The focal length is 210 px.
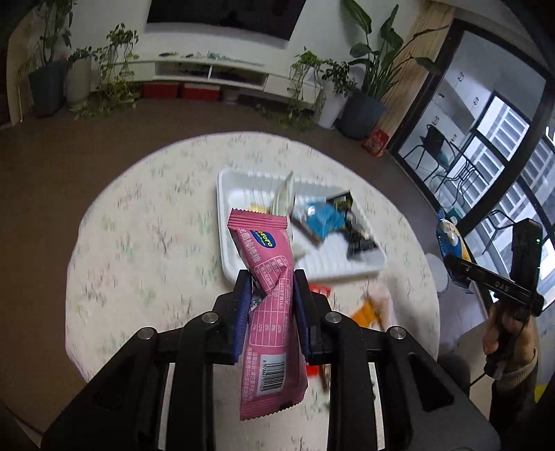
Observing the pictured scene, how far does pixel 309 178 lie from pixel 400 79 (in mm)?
2309

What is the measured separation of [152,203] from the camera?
11.70 inches

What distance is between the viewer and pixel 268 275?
104 millimetres

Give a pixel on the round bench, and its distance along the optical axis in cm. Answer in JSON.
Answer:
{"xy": [139, 225], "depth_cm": 26.6}

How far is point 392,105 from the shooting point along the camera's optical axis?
74.64 inches

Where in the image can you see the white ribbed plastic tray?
[347, 267]

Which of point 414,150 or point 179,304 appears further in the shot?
point 414,150

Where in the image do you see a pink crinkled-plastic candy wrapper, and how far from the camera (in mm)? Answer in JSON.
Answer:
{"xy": [270, 305], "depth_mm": 98}

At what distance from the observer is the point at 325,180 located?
49.1 cm

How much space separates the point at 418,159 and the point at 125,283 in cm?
305.2

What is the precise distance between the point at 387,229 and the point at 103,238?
55.3 centimetres

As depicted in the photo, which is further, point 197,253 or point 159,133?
point 159,133

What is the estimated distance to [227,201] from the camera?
1.112ft

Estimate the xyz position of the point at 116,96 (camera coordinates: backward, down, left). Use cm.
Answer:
(-117.6, -102.5, 126.0)

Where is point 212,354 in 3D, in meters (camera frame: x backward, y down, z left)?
(-0.063, 0.047, 0.021)

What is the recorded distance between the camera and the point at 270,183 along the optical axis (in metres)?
0.381

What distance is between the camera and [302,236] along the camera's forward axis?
0.351 metres

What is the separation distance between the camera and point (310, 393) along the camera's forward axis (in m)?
0.193

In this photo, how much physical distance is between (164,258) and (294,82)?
1881 mm

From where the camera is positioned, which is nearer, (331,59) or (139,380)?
(139,380)
